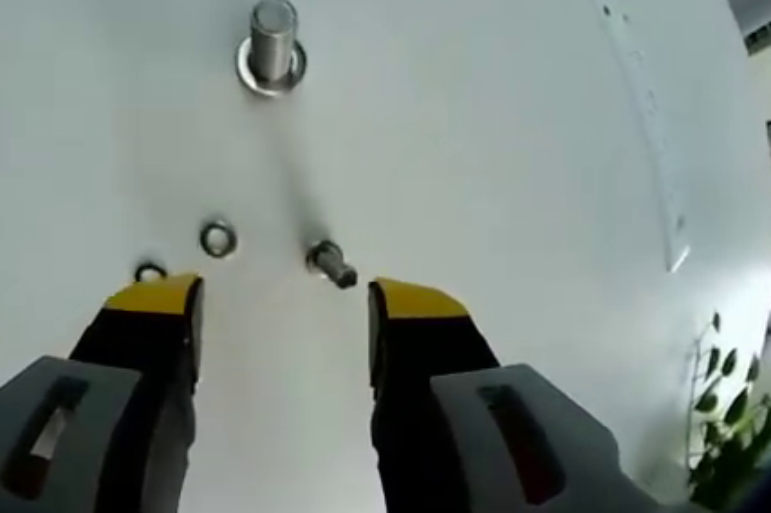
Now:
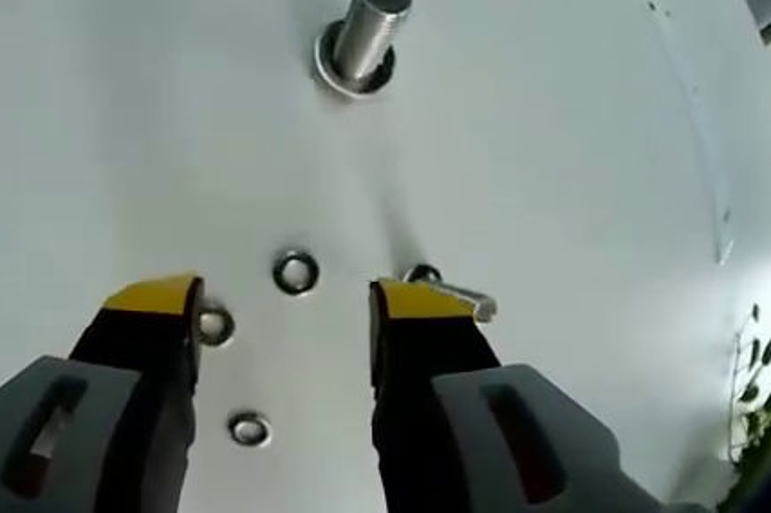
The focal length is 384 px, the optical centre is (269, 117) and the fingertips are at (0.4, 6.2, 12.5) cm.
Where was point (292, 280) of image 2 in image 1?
[214, 245]
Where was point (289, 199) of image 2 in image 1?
[214, 179]
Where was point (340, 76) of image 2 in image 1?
[257, 77]
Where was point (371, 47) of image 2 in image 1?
[276, 56]
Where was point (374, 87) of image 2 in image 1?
[288, 86]
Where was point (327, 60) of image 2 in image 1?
[247, 63]
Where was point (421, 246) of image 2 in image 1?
[327, 225]
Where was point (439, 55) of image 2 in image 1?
[360, 56]
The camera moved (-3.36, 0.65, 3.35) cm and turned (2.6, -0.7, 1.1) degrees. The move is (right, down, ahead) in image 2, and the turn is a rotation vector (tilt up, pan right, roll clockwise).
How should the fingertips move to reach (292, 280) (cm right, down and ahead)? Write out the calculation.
Match in image 1: (214, 245)
Lens distortion: small
Without the rotation = (214, 245) rotated by (-2.6, 0.7, -1.1) degrees = (221, 265)
Shift in x = 221 − 292 = -71 px
Pixels from centre = 221 − 269 = -48 px
Depth = (focal length × move right − pixels from centre × move ahead) ÷ shift = (384 × (-3.36) − (-48) × 3.35) ÷ (-71) = (-1290.24 − (-160.8)) ÷ (-71) = -1129.44 ÷ (-71) = 15.9 cm
Right of the camera ≈ 1.0 cm
Down from the camera ≈ 7.2 cm
Offset = (right, down, depth) − fingertips = (1.0, 7.2, 15.9) − (0.4, 6.2, 12.5) = (0.6, 1.0, 3.4) cm
Between the fingers? no
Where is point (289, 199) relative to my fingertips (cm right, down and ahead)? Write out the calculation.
Match in image 1: (214, 179)
Lens distortion: small
Without the rotation = (214, 179) rotated by (-2.6, 0.7, -1.1) degrees = (220, 198)
Shift in x = 220 − 289 = -69 px
Pixels from centre = 220 − 269 = -49 px
Depth = (focal length × move right − pixels from centre × move ahead) ÷ shift = (384 × (-3.36) − (-49) × 3.35) ÷ (-69) = (-1290.24 − (-164.15)) ÷ (-69) = -1126.09 ÷ (-69) = 16.3 cm
Right of the camera = (x − centre x) × depth ÷ focal length = (289 − 269) × 16.3 ÷ 384 = 0.8 cm
Down from the camera = (y − centre y) × depth ÷ focal length = (199 − 117) × 16.3 ÷ 384 = 3.5 cm
Offset = (right, down, depth) − fingertips = (0.8, 3.5, 16.3) − (0.4, 6.2, 12.5) = (0.4, -2.7, 3.8) cm
Between the fingers? no
